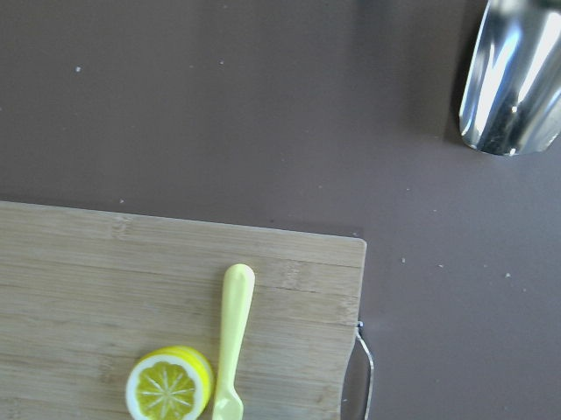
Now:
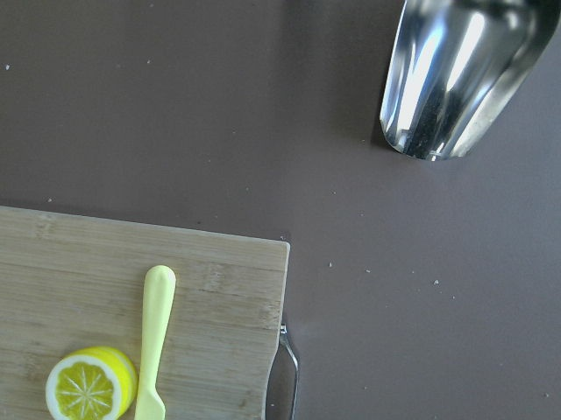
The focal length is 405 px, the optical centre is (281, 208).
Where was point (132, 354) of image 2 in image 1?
[209, 353]
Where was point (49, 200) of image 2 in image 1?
[121, 201]
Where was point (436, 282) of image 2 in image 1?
[507, 275]
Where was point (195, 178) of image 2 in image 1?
[267, 176]
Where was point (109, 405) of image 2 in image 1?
[190, 404]
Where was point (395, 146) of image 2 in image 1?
[469, 143]
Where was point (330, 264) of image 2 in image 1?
[402, 260]
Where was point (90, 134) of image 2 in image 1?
[162, 134]
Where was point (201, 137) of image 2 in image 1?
[274, 136]
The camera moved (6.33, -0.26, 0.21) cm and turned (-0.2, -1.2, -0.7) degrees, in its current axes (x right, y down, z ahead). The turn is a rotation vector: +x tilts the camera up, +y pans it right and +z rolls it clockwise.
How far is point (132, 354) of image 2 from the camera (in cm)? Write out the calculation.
Same point in image 1: (209, 353)
Lens distortion: small
Without the rotation = (209, 353) rotated by (0.2, 1.2, 0.7) degrees = (216, 350)
Disparity in x = 216 - 132 = 84 px
Pixels from centre = 216 - 281 = -65 px
Depth = (focal length · move right - pixels from centre · move ahead) / disparity = (405 · 6.33 - (-65) · 0.21) / 84 = (2563.65 - (-13.65)) / 84 = 2577.3 / 84 = 30.7 cm
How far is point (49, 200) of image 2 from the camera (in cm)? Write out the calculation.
Same point in image 1: (121, 201)
Lens distortion: small
Without the rotation = (121, 201) rotated by (0.2, 1.2, 0.7) degrees = (131, 198)
Disparity in x = 131 - 49 = 82 px
Pixels from centre = 131 - 281 = -150 px
Depth = (focal length · move right - pixels from centre · move ahead) / disparity = (405 · 6.33 - (-150) · 0.21) / 82 = (2563.65 - (-31.5)) / 82 = 2595.15 / 82 = 31.6 cm
